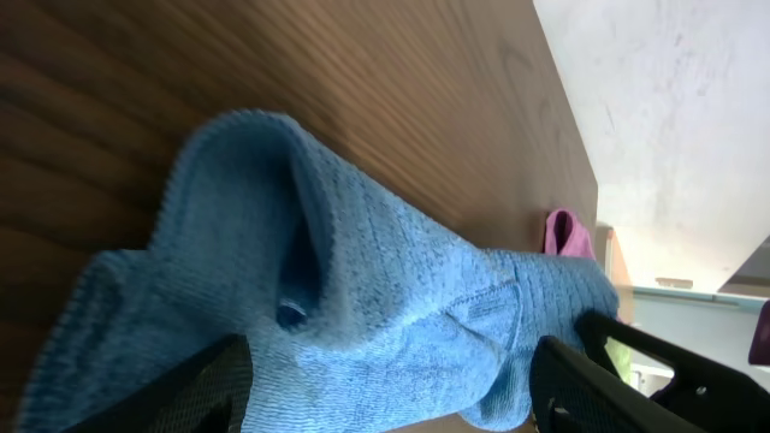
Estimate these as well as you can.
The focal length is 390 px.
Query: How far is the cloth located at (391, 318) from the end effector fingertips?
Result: Approximately 3.3 cm.
